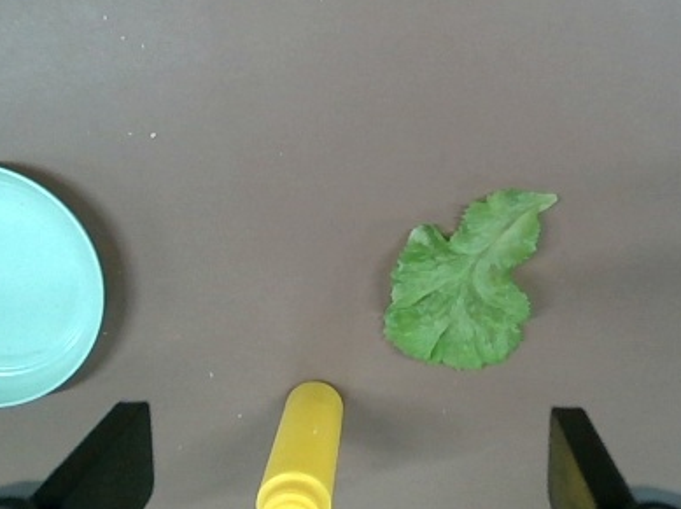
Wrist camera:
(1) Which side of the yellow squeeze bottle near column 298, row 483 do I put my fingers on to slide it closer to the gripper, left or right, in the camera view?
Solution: left
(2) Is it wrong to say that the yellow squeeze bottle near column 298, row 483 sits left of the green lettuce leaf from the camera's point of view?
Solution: no
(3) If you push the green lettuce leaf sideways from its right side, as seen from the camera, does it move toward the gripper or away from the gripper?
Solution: toward the gripper
